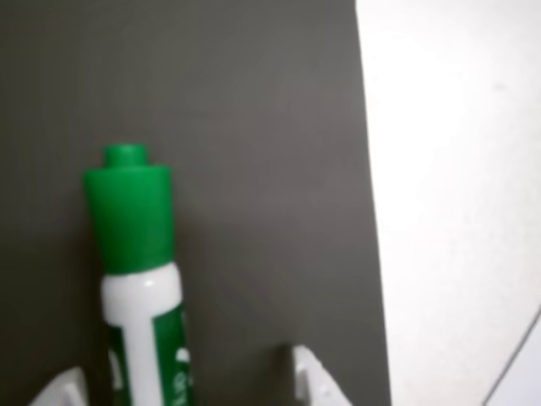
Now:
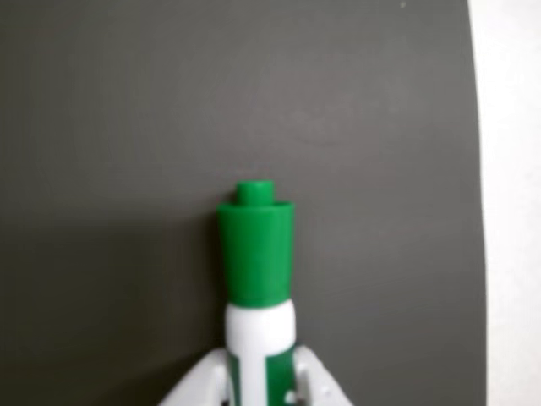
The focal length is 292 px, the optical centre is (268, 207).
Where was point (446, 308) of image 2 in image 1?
[356, 303]
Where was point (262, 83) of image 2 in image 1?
[192, 114]
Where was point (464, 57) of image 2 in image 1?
[358, 96]
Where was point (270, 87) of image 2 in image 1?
[198, 118]
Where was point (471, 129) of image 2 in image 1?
[366, 153]
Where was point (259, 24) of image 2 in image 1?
[189, 69]
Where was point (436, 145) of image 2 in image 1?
[337, 165]
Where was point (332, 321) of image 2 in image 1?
[257, 316]
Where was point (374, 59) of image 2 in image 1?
[285, 97]
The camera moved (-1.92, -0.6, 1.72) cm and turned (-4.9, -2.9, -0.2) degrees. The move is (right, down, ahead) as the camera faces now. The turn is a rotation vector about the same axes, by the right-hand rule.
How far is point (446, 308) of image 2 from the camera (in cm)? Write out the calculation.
Same point in image 1: (356, 303)
Lens distortion: small
Corrected for the turn = (356, 303) rotated by (4.9, 2.9, 0.2) degrees = (370, 278)
Disparity in x = 370 − 446 = -76 px
Pixels from centre = 370 − 268 = 102 px
Depth = (focal length × move right − pixels from centre × move ahead) ÷ disparity = (292 × (-1.92) − 102 × 1.72) ÷ (-76) = (-560.64 − 175.44) ÷ (-76) = -736.08 ÷ (-76) = 9.7 cm
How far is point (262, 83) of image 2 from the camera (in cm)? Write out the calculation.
Same point in image 1: (192, 114)
Lens distortion: small
Corrected for the turn = (192, 114) rotated by (4.9, 2.9, 0.2) degrees = (206, 87)
Disparity in x = 206 − 262 = -56 px
Pixels from centre = 206 − 268 = -62 px
Depth = (focal length × move right − pixels from centre × move ahead) ÷ disparity = (292 × (-1.92) − (-62) × 1.72) ÷ (-56) = (-560.64 − (-106.64)) ÷ (-56) = -454 ÷ (-56) = 8.1 cm
